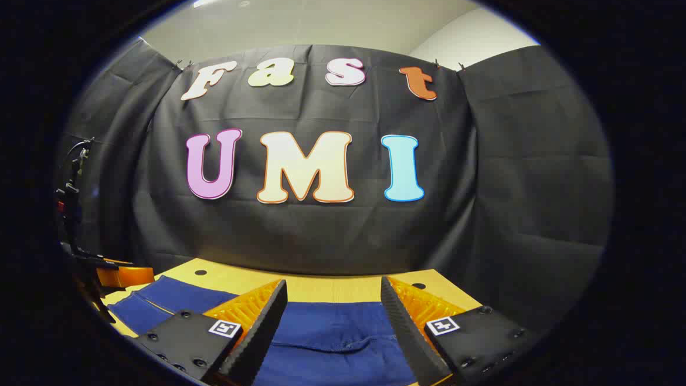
**Question:** Which is the far one, the point at x=479, y=269 or the point at x=231, y=284?
**Answer:** The point at x=479, y=269

**Question:** depth from camera for the point at x=238, y=260
**Answer:** About 64.9cm

**Question:** how far away is the point at x=358, y=261 from the camera in this shot
**Answer:** About 69.5cm

**Question:** Say whether the point at x=388, y=95 is located less than 40cm from the camera that shot this.
**Answer:** Nope

**Question:** What is the depth value of the point at x=279, y=115?
**Answer:** About 66.9cm

**Question:** How far from the camera would you say the point at x=294, y=173 is?
**Answer:** About 66.4cm

